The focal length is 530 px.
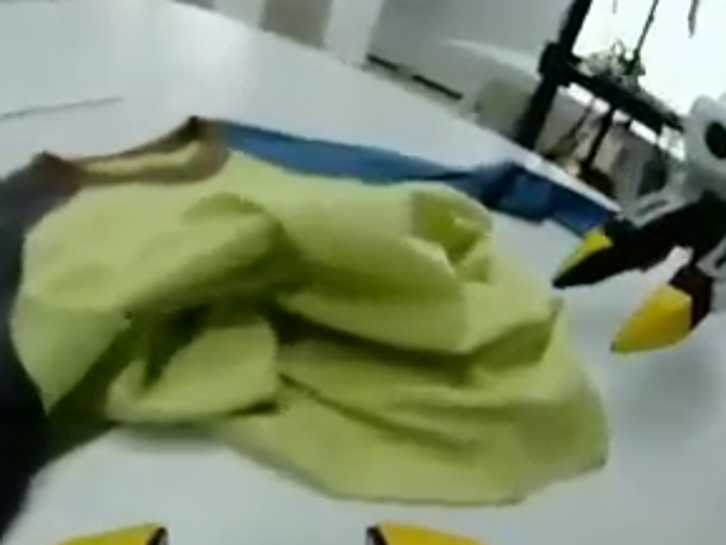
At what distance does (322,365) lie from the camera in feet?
0.641

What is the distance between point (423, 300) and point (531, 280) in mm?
69

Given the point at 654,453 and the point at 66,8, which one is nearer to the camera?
the point at 654,453

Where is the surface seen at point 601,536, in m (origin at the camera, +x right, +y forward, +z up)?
(0.106, 0.190, -0.107)

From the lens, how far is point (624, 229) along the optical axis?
0.981 ft

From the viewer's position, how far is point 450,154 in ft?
1.768

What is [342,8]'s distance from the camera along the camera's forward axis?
3.843 meters

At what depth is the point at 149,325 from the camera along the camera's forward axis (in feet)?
0.539

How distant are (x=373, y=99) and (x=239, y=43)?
0.221 m

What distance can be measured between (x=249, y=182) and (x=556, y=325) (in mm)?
196

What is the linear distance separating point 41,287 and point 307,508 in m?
0.114

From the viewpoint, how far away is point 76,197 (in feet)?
0.805

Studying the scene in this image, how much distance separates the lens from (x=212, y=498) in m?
0.152

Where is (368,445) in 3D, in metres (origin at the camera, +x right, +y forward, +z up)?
(0.003, 0.182, -0.061)

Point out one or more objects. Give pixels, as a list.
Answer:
- blue sleeve (408, 174)

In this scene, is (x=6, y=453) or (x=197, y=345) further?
(x=197, y=345)

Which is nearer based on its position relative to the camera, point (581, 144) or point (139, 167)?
point (139, 167)

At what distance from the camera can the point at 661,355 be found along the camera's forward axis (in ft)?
1.117
